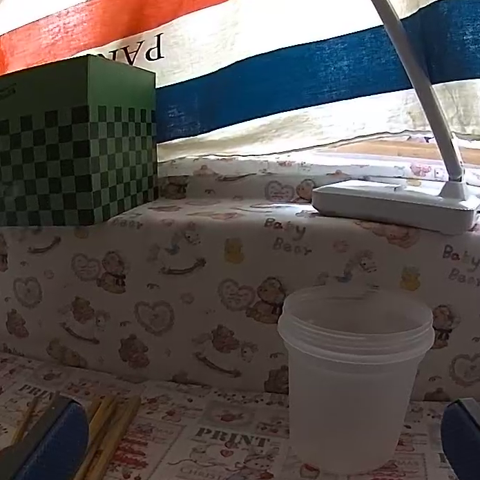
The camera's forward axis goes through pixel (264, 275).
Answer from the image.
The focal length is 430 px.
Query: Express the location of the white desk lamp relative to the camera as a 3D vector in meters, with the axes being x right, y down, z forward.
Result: [0.126, -0.049, 0.280]
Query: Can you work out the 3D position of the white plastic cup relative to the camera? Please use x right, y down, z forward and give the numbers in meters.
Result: [0.048, 0.037, 0.221]
